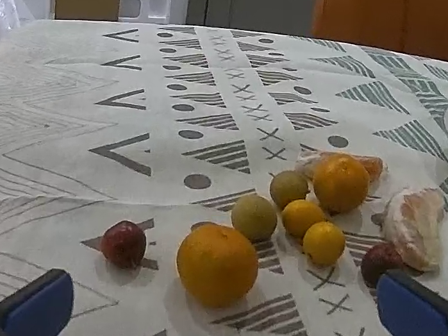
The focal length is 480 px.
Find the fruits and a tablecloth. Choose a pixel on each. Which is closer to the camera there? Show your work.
Fruits: pixel (290, 214), depth ≈ 29.0 cm
Tablecloth: pixel (8, 143), depth ≈ 32.4 cm
Depths: 29.0 < 32.4
Answer: fruits
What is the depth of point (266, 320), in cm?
23.7
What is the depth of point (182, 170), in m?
0.334
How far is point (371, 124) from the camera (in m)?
0.431
